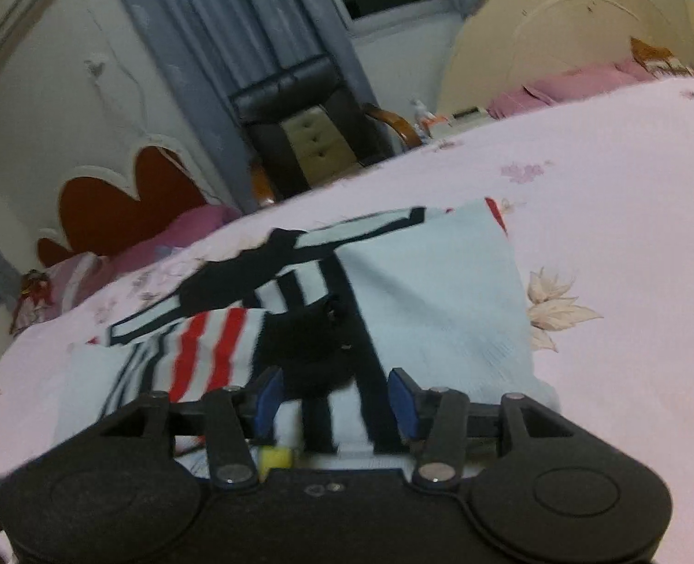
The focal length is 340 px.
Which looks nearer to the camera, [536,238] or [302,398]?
[302,398]

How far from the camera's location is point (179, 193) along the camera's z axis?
150.9cm

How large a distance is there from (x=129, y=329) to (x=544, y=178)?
0.472 metres

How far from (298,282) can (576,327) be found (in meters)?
0.197

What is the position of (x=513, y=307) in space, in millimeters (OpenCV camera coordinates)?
(96, 14, 180)

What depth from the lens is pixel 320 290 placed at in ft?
0.817

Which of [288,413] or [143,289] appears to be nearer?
[288,413]

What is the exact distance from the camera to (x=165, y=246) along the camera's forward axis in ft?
4.636

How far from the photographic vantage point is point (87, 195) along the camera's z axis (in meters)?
1.426

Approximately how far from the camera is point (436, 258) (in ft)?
0.745

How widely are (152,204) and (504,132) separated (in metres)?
1.663

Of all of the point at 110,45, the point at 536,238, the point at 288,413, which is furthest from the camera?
the point at 110,45

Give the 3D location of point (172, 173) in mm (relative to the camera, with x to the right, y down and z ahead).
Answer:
(-837, -534, 1447)

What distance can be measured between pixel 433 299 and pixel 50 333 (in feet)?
2.374

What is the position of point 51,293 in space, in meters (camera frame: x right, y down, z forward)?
(-1.376, 0.034, 1.161)

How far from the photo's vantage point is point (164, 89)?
1.249 metres

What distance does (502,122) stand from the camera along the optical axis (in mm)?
376

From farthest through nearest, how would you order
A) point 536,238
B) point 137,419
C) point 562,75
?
1. point 562,75
2. point 536,238
3. point 137,419

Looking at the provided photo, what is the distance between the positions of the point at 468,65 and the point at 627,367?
1598 millimetres

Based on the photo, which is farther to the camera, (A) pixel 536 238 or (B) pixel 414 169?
(B) pixel 414 169

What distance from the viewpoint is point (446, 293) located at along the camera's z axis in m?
0.203

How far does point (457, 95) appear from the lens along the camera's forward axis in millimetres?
1374

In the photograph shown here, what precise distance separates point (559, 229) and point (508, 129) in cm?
20.6
